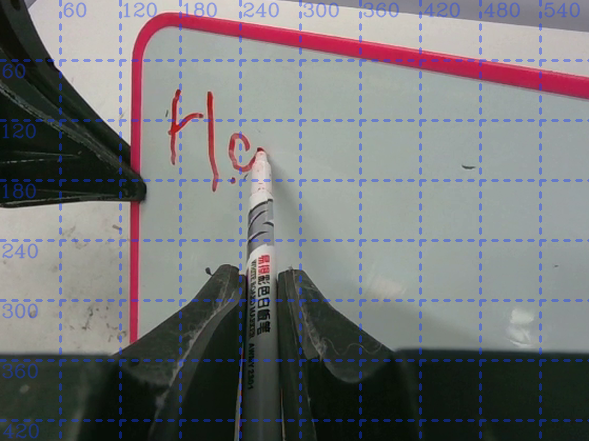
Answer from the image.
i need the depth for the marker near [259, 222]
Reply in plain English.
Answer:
The depth is 159 millimetres.
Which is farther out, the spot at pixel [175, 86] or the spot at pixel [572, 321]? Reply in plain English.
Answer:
The spot at pixel [175, 86] is the more distant one.
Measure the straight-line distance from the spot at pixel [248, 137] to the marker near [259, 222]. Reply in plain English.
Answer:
Around 51 millimetres, point to point.
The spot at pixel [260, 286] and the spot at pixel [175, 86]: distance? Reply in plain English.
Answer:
Just about 117 millimetres.
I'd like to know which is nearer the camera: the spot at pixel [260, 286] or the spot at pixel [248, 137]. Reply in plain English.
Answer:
The spot at pixel [260, 286], by the look of it.
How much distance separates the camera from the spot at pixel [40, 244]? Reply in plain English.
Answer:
Around 447 millimetres.
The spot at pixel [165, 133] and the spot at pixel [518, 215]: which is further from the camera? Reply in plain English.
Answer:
The spot at pixel [165, 133].
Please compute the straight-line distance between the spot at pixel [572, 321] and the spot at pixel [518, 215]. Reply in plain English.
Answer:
roughly 40 millimetres
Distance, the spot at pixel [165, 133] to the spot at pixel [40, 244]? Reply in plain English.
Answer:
roughly 311 millimetres
